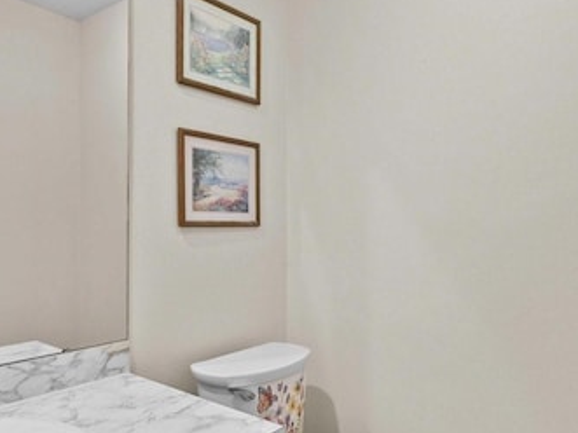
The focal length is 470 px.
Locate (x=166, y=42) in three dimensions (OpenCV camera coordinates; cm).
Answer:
(-38, -53, 146)

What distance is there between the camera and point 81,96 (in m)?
1.24

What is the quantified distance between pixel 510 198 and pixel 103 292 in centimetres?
121

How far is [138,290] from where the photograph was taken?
53.7 inches

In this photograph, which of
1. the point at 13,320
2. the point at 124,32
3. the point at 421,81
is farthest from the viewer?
the point at 421,81

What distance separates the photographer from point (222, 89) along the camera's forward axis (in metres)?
1.64

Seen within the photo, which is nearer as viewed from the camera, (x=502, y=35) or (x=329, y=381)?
(x=502, y=35)

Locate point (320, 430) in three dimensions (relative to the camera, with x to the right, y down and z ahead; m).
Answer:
(0.11, 0.83, 1.82)

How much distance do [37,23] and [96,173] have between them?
15.5 inches

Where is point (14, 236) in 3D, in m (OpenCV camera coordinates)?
(-0.66, 0.05, 1.08)

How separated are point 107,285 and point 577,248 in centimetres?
130

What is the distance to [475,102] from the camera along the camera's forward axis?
5.02 feet

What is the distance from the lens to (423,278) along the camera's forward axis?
1601mm

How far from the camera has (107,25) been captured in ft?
4.28

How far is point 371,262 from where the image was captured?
1.71 meters

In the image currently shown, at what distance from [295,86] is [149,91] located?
0.70 meters

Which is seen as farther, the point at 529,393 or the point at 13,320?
the point at 529,393

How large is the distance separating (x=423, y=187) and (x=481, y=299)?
0.40 meters

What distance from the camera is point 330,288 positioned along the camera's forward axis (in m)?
1.81

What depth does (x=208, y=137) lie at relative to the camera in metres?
1.58

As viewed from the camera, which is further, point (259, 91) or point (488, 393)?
point (259, 91)

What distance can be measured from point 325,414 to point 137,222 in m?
1.04

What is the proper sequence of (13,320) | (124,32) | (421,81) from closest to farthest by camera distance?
(13,320), (124,32), (421,81)
